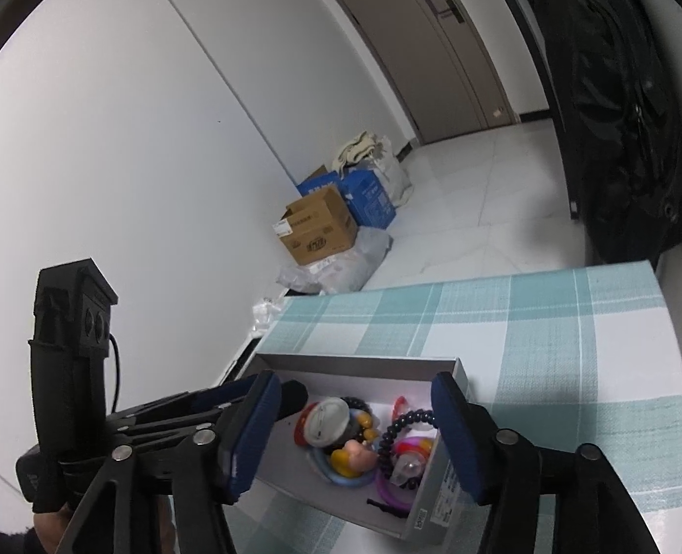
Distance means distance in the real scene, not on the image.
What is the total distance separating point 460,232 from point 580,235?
47.3 cm

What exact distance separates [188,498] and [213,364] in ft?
3.575

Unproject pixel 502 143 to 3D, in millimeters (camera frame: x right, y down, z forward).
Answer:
(1017, -881, 1598)

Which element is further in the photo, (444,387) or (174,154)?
(174,154)

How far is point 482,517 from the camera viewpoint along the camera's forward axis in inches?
4.47

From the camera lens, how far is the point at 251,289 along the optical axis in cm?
116.8

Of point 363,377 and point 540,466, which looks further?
point 363,377

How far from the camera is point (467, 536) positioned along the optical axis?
4.27 inches

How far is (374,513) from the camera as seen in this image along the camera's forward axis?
14.6cm

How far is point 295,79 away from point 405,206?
947 millimetres

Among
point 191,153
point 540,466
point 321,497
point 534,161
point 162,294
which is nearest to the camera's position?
point 540,466

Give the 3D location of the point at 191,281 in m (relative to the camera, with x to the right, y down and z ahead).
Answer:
(-0.529, 0.010, 0.978)

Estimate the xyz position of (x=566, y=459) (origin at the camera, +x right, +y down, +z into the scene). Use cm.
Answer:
(6.3, 5.0, 5.5)

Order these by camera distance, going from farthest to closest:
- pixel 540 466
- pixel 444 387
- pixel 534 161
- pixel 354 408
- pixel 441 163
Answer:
pixel 441 163, pixel 534 161, pixel 354 408, pixel 444 387, pixel 540 466

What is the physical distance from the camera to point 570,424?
12.4 centimetres

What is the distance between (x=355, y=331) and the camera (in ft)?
1.010

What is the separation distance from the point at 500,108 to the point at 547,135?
53.4cm

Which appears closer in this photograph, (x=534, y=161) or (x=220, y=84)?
(x=220, y=84)

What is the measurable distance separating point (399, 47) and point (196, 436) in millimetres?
2536

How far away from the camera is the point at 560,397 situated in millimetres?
142

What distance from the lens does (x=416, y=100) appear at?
206.5 centimetres

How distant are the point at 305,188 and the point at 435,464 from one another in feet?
4.477

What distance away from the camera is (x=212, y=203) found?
1054 millimetres
